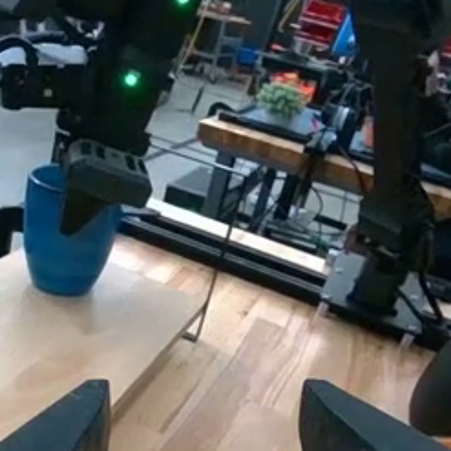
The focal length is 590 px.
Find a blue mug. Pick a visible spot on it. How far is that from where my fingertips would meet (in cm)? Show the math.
Where the fingertips would meet: pixel (214, 408), depth ≈ 11.0 cm
Blue mug: pixel (64, 256), depth ≈ 52.5 cm
Forward = object depth - fingertip depth = 52.5 - 11.0 = 41.5 cm
Right of the fingertips ≈ -9.4 cm
Down from the fingertips ≈ -6.2 cm
Distance = √(forward² + right² + down²) = √(41.5² + (-9.4)² + (-6.2)²) = 43.0 cm
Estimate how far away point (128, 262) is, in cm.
75.4
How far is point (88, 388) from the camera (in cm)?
10.1
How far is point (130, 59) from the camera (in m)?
0.38
